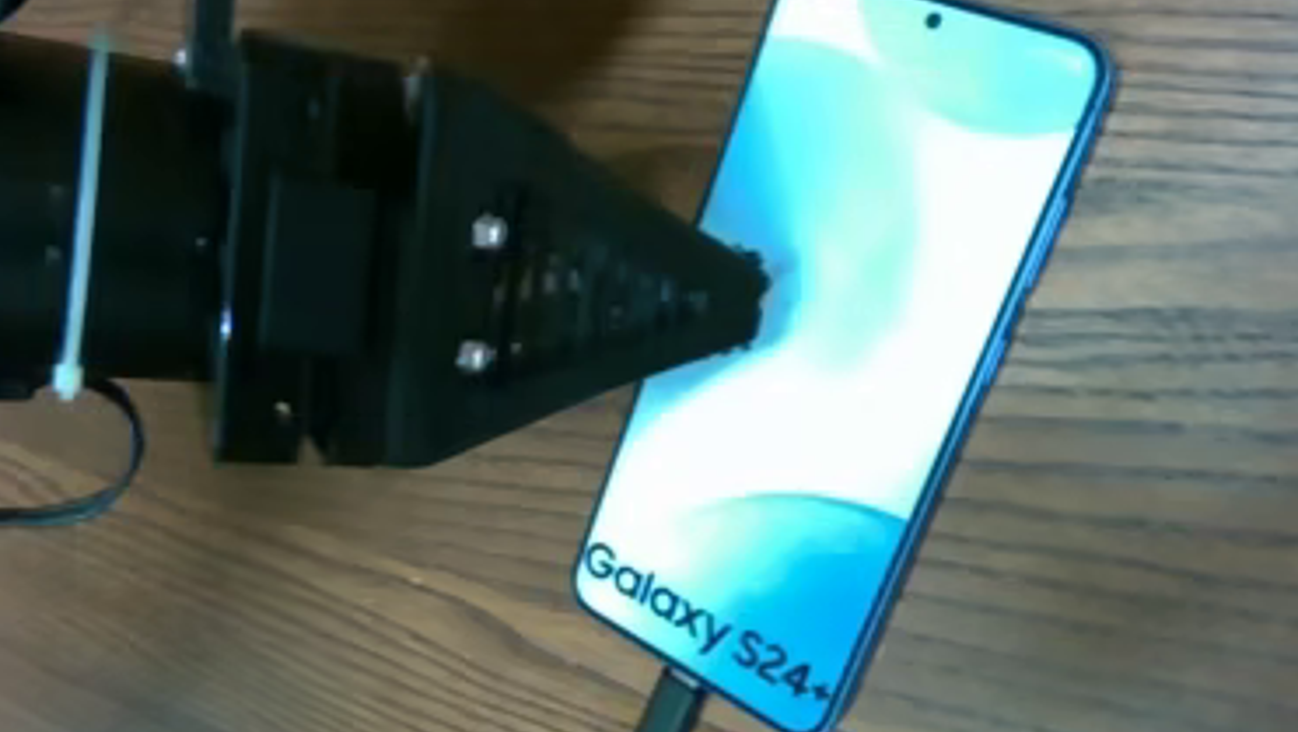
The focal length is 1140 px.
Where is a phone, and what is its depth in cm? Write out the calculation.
Position in the image: (925, 99)
Endpoints: (703, 684), (959, 2)
Size in pixels = sqrt((959 - 703)**2 + (684 - 2)**2) = 728 px
Physical size ~ 15.6 cm
Distance = focal length * physical size / size in pixels = 1140 * 15.6 / 728 = 24.4 cm
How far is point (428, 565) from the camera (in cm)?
31.5
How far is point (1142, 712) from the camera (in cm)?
22.7
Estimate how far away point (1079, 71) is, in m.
0.214
